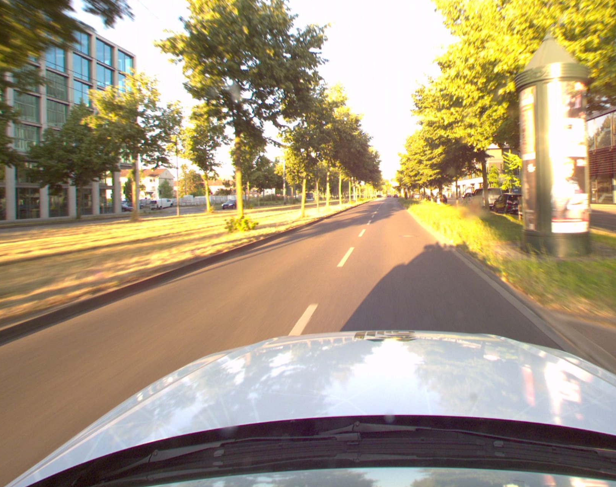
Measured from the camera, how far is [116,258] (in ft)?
31.5

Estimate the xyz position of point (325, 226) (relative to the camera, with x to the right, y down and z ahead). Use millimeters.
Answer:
(997, -865, 18877)

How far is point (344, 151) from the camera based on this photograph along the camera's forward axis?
3391 cm

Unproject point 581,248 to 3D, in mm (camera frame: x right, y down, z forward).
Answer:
(6171, 177, 7421)

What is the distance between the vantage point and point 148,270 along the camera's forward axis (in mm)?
7647

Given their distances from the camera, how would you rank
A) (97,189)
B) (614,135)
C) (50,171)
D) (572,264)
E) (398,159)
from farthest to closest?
(97,189), (398,159), (50,171), (614,135), (572,264)

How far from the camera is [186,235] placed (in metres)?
15.7

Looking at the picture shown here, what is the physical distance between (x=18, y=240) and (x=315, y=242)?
11910mm

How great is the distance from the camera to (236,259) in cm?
974

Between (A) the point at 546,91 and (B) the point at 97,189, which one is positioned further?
(B) the point at 97,189

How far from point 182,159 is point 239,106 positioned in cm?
2227

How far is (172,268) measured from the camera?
8.09 metres

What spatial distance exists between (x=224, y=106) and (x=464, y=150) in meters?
16.5

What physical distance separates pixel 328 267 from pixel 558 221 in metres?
5.33

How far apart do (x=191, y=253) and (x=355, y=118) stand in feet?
84.7

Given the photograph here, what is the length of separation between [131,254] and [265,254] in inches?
125

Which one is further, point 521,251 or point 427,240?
point 427,240

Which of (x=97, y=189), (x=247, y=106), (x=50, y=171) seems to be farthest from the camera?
(x=97, y=189)

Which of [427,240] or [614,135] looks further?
[614,135]

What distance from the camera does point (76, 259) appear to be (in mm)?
9902

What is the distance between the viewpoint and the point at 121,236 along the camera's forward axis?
1638cm

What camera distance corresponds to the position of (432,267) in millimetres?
7459

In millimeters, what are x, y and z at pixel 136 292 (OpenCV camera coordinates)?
(-2655, 728, 6792)
